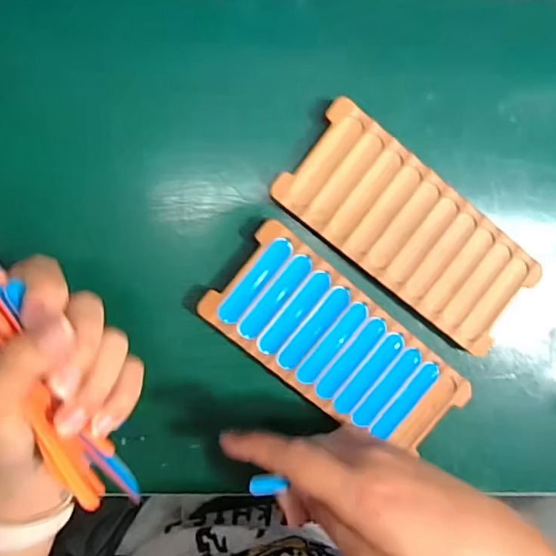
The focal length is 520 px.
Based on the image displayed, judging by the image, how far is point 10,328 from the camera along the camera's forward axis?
8.43 inches

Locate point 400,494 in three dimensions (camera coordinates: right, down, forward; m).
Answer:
(0.060, 0.105, 0.251)

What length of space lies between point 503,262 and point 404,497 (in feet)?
0.553

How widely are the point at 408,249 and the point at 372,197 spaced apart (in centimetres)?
4.0

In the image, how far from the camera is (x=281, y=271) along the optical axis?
0.326 m

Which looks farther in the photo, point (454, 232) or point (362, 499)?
point (454, 232)

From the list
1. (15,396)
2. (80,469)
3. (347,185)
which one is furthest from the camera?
(347,185)

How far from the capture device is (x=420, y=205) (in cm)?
32.8

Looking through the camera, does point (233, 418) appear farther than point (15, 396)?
Yes

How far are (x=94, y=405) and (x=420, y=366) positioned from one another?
0.204m

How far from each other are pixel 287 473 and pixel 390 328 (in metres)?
0.120

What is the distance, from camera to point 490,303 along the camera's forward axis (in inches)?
13.38

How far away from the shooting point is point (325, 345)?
335mm

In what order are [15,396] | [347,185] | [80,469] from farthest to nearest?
[347,185], [80,469], [15,396]

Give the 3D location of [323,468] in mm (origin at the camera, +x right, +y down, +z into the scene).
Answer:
(23, 94, 257)

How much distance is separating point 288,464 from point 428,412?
12.6 cm

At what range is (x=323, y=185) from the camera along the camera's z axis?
0.322 m

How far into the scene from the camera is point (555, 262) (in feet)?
1.749

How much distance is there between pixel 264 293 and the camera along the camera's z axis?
1.070 ft

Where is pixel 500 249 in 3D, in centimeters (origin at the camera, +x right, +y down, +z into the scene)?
(14.5, -1.9, 33.7)

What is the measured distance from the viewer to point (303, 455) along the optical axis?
0.261 m

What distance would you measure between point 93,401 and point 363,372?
17.2cm

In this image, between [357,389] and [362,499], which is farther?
[357,389]
